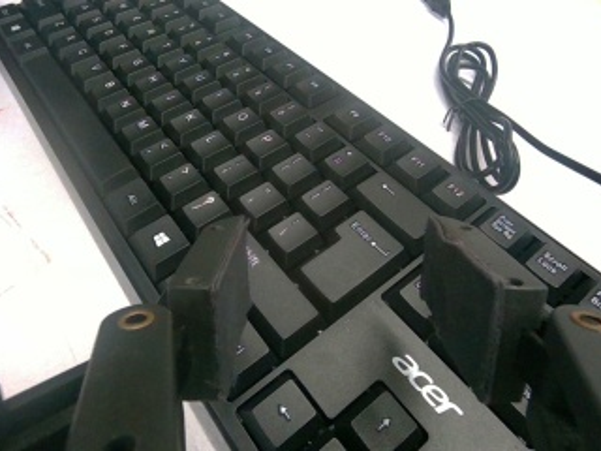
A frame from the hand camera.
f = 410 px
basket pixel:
not in frame
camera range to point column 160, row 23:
23.5cm
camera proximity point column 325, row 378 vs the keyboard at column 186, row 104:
point column 325, row 378
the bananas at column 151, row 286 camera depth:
bananas not found
